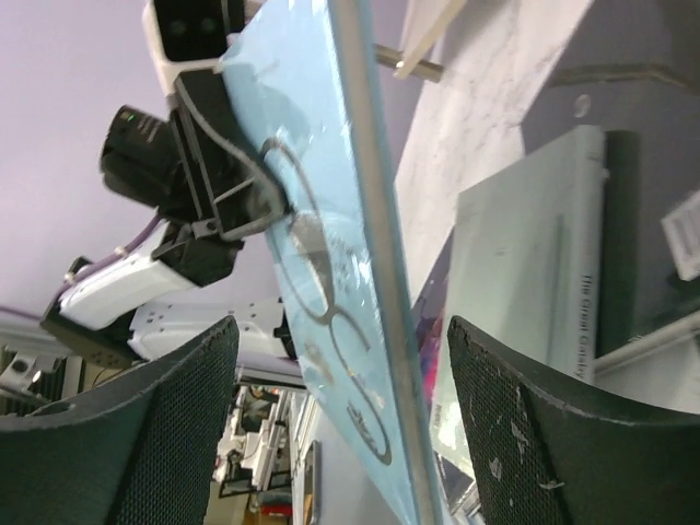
### what depth is the barcode sticker at (681, 223) at
a) 14.7 in
b) 7.0 in
b)

### whats the distance gripper tips -> the teal book at (523, 279)
a) 13.6 in
b) 9.1 in
c) 6.1 in
d) 4.1 in
c)

### Estimate the left/right move needed to align the gripper with the barcode sticker at (681, 223).
a) right by 5.6 in
b) left by 5.6 in
a)

